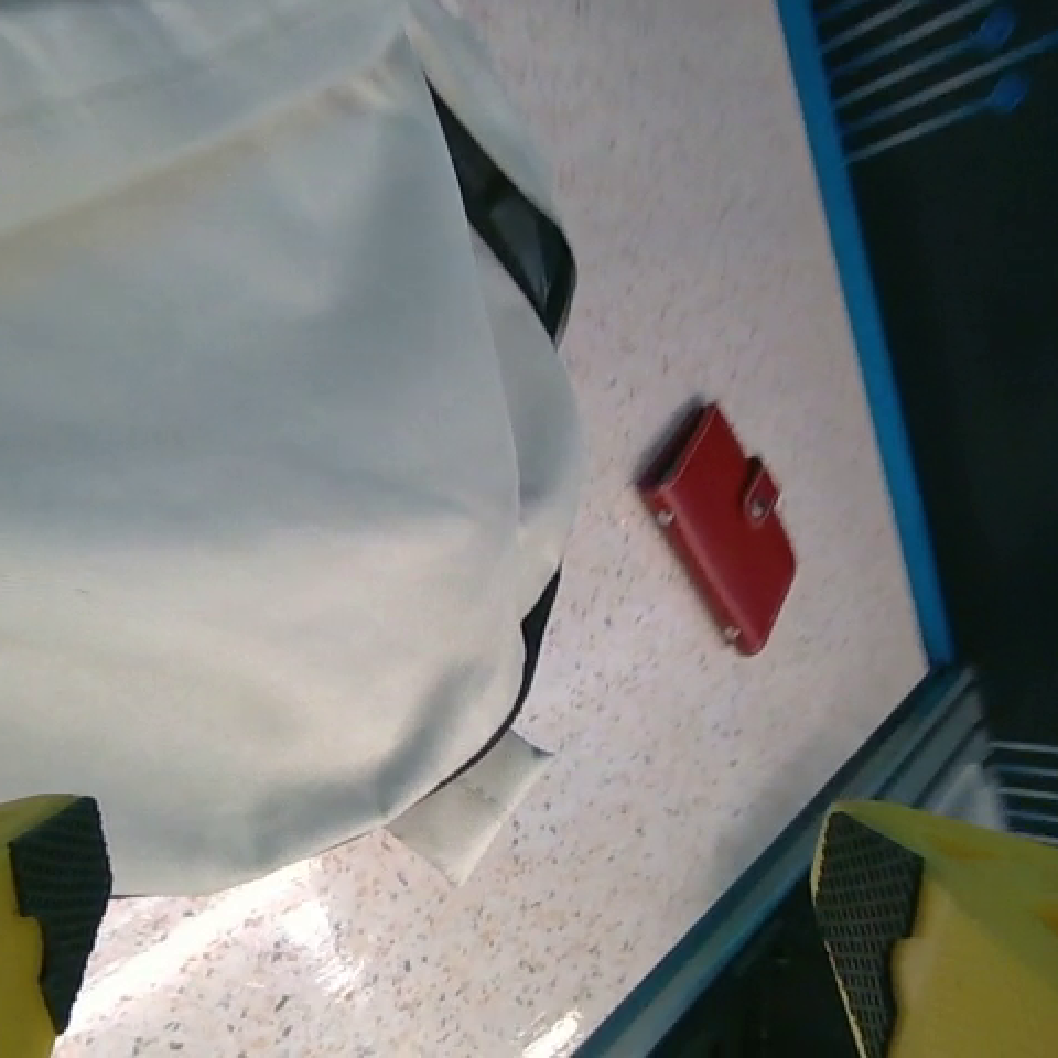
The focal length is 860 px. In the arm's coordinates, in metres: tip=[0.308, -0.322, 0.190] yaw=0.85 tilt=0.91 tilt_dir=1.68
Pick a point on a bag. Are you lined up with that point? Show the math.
Bag: pixel (115, 422)
Going straight down, the gripper lands at: (73, 743)
Error right in the picture ≈ 0.001 m
Error up in the picture ≈ 0.071 m
Picture right, in the arm's axes = (cos(yaw), sin(yaw)) = (cos(0.85), sin(0.85)) = (0.660, 0.751)
Picture up, in the arm's axes = (-sin(yaw), cos(yaw)) = (-0.751, 0.660)
Move = error right * picture right + error up * picture up = 0.001 * (0.660, 0.751) + 0.071 * (-0.751, 0.660) = (-0.053, 0.048) m
New position = tip + move = (0.308, -0.322) + (-0.053, 0.048) = (0.255, -0.274) m
Length of the move = sqrt((-0.053)^2 + 0.048^2) = 0.072 m
Lined up (within 0.02 m)? 0.072 >= 0.02, so no
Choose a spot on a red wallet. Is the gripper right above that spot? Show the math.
Red wallet: pixel (724, 527)
Going straight down, the gripper lands at: (73, 743)
Error right in the picture ≈ 0.296 m
Error up in the picture ≈ 0.081 m
Picture right, in the arm's axes = (cos(yaw), sin(yaw)) = (cos(0.85), sin(0.85)) = (0.660, 0.751)
Picture up, in the arm's axes = (-sin(yaw), cos(yaw)) = (-0.751, 0.660)
Move = error right * picture right + error up * picture up = 0.296 * (0.660, 0.751) + 0.081 * (-0.751, 0.660) = (0.135, 0.276) m
New position = tip + move = (0.308, -0.322) + (0.135, 0.276) = (0.443, -0.046) m
Length of the move = sqrt(0.135^2 + 0.276^2) = 0.307 m
Lined up (within 0.02 m)? 0.307 >= 0.02, so no
